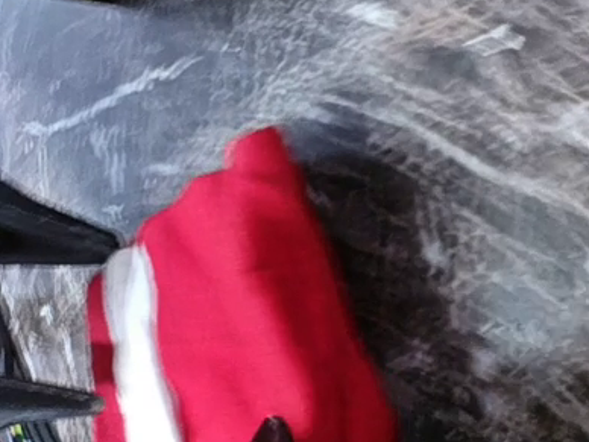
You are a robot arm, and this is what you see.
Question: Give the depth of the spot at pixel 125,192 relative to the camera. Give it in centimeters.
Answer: 19.2 cm

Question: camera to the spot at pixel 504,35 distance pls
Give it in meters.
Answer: 0.077 m

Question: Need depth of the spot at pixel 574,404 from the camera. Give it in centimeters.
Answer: 6.9 cm

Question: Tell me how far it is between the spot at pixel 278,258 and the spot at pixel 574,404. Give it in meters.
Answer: 0.058 m

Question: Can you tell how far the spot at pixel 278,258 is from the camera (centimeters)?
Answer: 9.6 cm

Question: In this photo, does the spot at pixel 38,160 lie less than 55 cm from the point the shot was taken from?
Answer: yes

